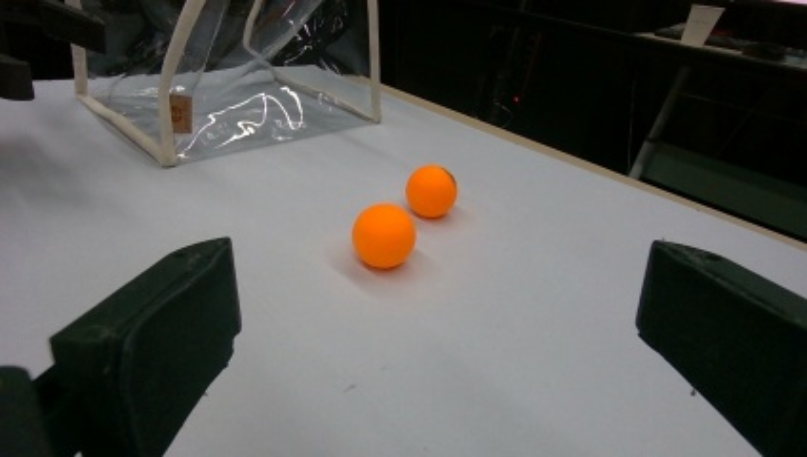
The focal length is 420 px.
direction to move the orange ball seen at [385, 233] to reach the bag seen at [223, 77], left or right: left
the bag seen at [223, 77] is the destination; in depth from the camera, the orange ball goes farther
Vertical direction of the bag seen at [223, 77] from the orange ball in the frame: up
